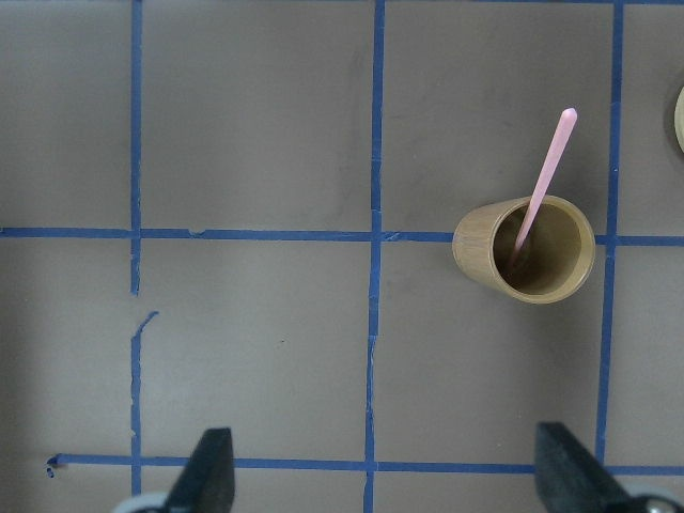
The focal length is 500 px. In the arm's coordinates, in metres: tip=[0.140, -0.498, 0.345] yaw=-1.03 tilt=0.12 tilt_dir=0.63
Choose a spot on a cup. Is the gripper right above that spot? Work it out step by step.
Cup: pixel (554, 262)
Going straight down, the gripper lands at: (362, 316)
Error right in the image ≈ 0.166 m
Error up in the image ≈ 0.051 m
Image right, in the arm's axes = (cos(yaw), sin(yaw)) = (cos(-1.03), sin(-1.03)) = (0.515, -0.857)
Image up, in the arm's axes = (-sin(yaw), cos(yaw)) = (0.857, 0.515)
Move = error right · image right + error up · image up = 0.166 · (0.515, -0.857) + 0.051 · (0.857, 0.515) = (0.129, -0.116) m
Goal = tip + move = (0.140, -0.498) + (0.129, -0.116) = (0.269, -0.614) m
Distance to move = √(0.129² + (-0.116)²) = 0.173 m
Lined up (within 0.02 m)? 0.173 ≥ 0.02, so no
